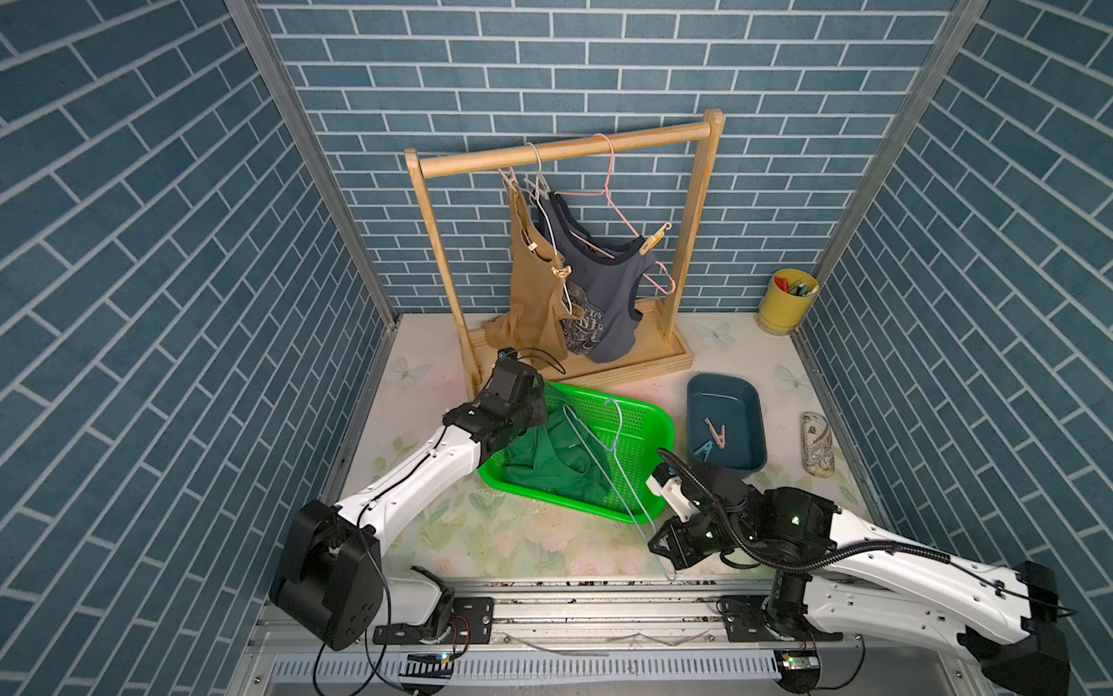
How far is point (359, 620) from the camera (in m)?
0.435
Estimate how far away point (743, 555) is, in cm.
83.1
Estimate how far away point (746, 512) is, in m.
0.539
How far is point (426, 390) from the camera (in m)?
1.109
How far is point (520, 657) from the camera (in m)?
0.721
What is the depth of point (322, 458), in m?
0.948
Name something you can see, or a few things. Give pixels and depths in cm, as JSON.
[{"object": "yellow pen cup", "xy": [790, 292], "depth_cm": 115.7}, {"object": "yellow clothespin", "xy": [650, 244], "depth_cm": 77.1}, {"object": "wooden clothes rack", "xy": [671, 351], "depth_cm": 115.6}, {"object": "dark grey tank top", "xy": [601, 313], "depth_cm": 100.1}]
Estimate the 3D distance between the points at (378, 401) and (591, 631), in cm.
71.0
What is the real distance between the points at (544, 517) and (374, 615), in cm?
44.0
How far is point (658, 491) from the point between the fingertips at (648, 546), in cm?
10.3
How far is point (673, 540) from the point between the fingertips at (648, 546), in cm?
10.7
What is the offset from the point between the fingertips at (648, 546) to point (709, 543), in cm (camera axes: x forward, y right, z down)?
-10.6, 6.8, -5.1
